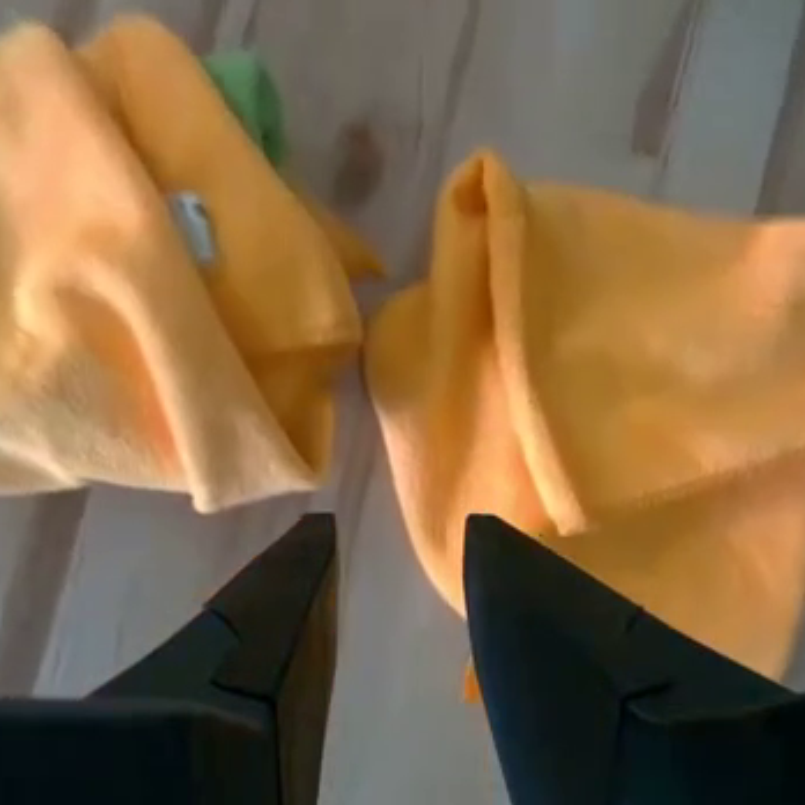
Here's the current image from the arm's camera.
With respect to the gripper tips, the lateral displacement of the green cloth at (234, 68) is 4.5 cm left.
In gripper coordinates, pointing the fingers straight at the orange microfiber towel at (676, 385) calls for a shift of 10.8 cm right and 2.2 cm down.
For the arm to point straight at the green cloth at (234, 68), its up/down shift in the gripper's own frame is 8.1 cm up.
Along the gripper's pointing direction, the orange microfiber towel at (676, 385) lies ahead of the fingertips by 15.8 cm.
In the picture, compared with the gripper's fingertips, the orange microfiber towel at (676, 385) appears higher.
